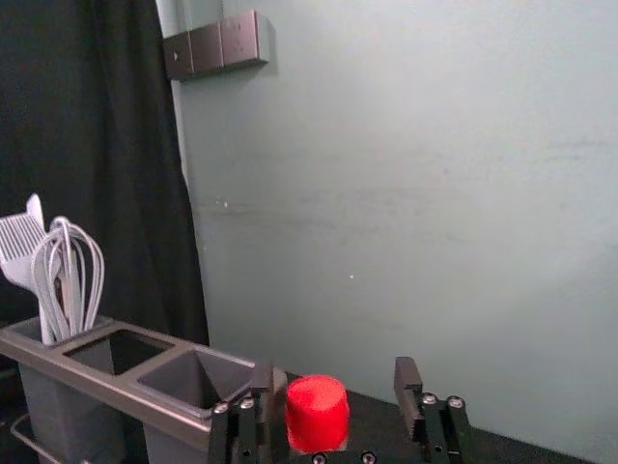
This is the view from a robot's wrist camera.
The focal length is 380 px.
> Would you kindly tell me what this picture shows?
It shows two dark gripper fingers near a red rounded object, with a grey compartmented holder containing light-coloured utensils to the left, a dark curtain and a pale grey-green wall.
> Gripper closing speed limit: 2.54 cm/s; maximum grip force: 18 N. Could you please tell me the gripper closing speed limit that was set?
2.54 cm/s
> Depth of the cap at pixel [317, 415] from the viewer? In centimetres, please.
18.0 cm
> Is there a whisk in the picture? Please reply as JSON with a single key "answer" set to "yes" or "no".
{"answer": "yes"}
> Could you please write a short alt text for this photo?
A robot gripper's view of a table with a utensil holder against a plain wall.
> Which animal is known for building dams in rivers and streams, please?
The beaver
